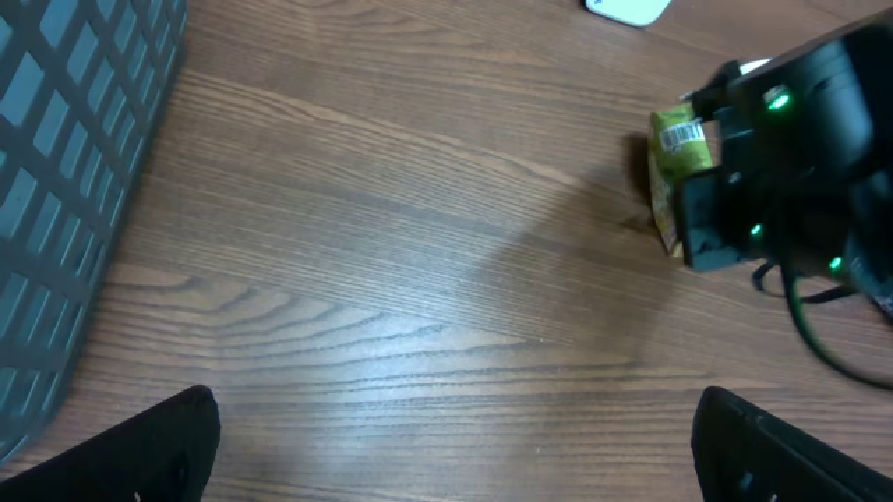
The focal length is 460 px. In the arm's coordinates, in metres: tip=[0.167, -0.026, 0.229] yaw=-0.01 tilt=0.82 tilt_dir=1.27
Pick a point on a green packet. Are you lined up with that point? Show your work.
Green packet: at (677, 144)
Going straight down, the gripper lands at: (345, 403)
Error right in the image ≈ 0.262 m
Error up in the image ≈ 0.216 m
Image right, in the arm's axes = (cos(yaw), sin(yaw)) = (cos(-0.01), sin(-0.01)) = (1.000, -0.010)
Image up, in the arm's axes = (-sin(yaw), cos(yaw)) = (0.010, 1.000)
Move = error right × image right + error up × image up = 0.262 × (1.000, -0.010) + 0.216 × (0.010, 1.000) = (0.264, 0.213) m
Goal = tip + move = (0.167, -0.026) + (0.264, 0.213) = (0.431, 0.187) m
Length of the move = √(0.264² + 0.213²) = 0.339 m
Lined up (within 0.02 m)? 0.339 ≥ 0.02, so no
